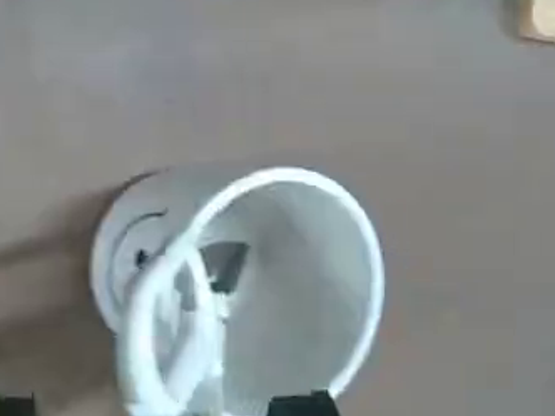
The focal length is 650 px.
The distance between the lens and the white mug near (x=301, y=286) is 11.0 inches.
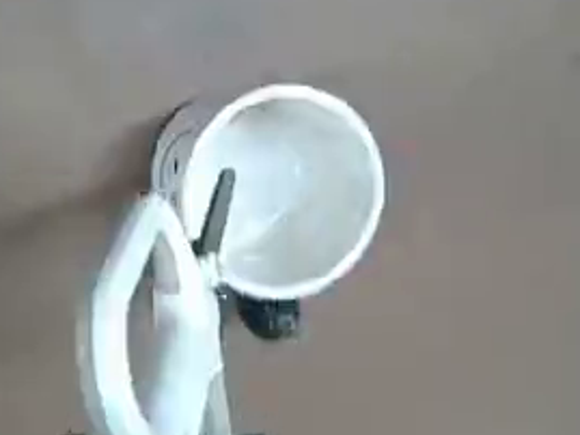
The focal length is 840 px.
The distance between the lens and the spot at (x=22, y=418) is 16.9 inches.
